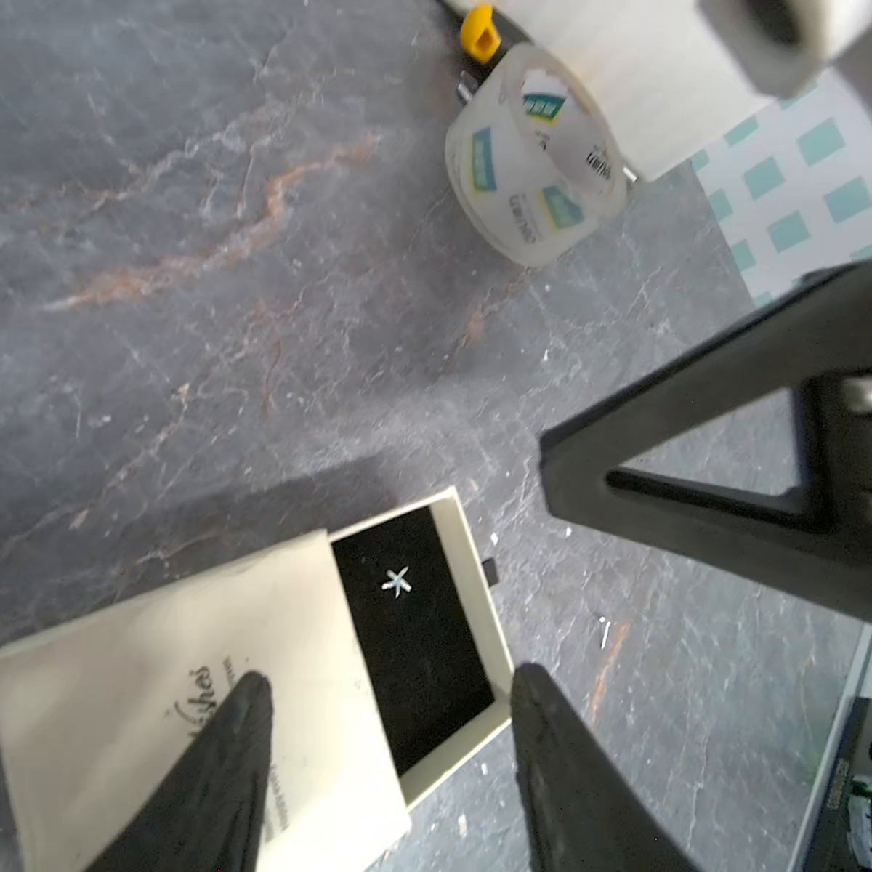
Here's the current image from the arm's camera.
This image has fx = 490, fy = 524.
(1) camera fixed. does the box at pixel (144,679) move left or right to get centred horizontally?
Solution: right
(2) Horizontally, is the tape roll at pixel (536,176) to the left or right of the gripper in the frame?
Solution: right
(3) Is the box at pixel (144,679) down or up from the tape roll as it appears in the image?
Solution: down
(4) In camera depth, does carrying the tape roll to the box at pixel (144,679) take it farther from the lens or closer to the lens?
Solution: closer
